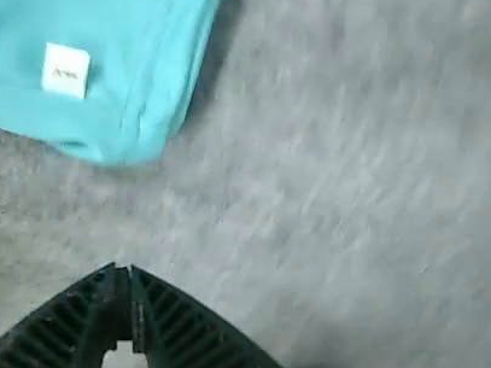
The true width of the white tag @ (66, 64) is 17mm.
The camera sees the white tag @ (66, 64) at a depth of 212mm.
